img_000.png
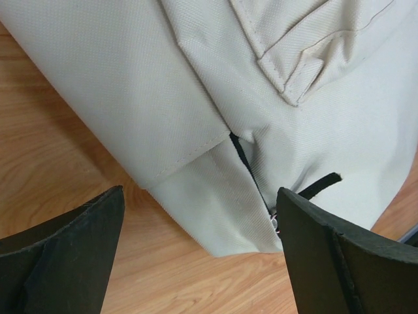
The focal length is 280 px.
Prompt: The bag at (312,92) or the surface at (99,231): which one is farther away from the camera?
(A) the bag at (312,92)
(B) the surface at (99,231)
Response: A

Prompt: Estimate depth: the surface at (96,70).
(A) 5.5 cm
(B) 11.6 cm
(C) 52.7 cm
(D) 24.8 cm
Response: B

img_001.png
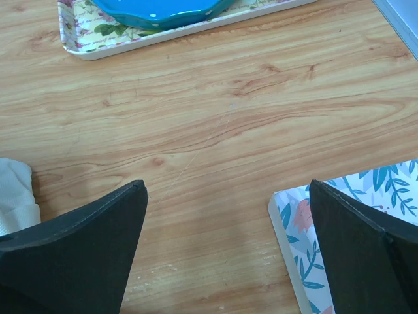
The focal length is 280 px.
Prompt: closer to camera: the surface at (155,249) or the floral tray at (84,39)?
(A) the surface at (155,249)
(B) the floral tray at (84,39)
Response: A

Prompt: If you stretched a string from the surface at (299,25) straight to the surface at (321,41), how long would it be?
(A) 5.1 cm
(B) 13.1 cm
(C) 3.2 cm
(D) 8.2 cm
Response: C

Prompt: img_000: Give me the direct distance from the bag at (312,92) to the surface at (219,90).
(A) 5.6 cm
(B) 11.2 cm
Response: A

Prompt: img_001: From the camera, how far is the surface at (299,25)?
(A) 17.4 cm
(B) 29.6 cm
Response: B

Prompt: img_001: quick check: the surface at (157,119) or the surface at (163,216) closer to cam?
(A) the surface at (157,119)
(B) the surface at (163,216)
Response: B

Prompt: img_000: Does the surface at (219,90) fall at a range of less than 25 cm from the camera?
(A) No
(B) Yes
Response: B

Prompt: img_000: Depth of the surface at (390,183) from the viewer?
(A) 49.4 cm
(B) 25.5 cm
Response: B

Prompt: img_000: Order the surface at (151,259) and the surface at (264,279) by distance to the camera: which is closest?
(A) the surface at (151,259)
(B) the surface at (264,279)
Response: A

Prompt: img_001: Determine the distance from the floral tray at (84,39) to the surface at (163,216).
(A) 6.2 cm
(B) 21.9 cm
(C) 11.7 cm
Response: B

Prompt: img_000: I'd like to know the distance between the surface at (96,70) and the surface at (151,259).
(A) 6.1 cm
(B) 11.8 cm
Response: B

